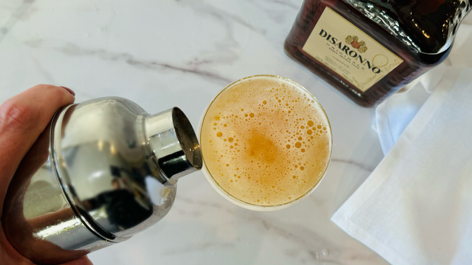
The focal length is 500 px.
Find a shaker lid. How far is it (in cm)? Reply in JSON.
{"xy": [173, 143], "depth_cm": 28.6}
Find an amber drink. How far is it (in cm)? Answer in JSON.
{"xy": [265, 143], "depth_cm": 37.7}
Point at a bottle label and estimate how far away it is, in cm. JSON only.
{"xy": [350, 51], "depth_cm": 37.3}
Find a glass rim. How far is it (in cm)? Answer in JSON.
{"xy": [238, 200], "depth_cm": 37.5}
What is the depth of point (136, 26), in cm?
44.5
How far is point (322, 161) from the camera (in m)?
0.381
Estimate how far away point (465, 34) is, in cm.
41.2
